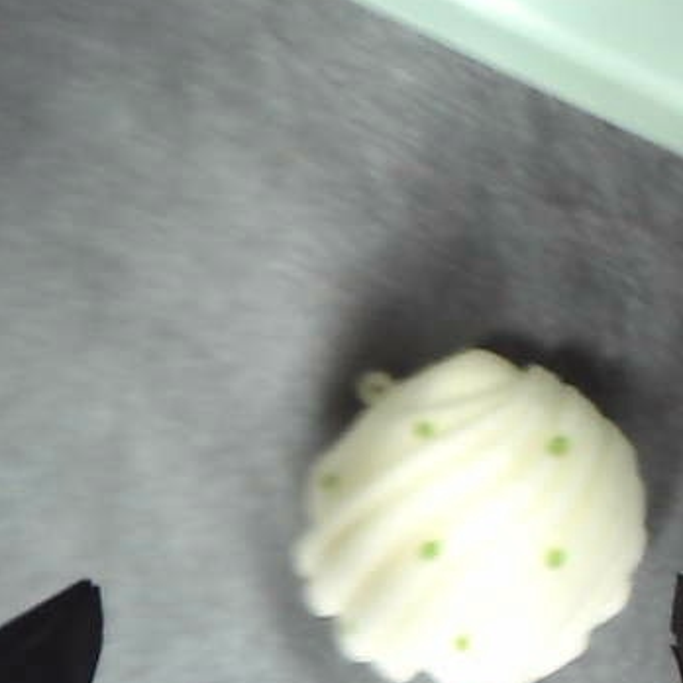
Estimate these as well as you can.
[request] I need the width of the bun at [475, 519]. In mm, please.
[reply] 56 millimetres
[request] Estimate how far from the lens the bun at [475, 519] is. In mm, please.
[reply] 135 millimetres
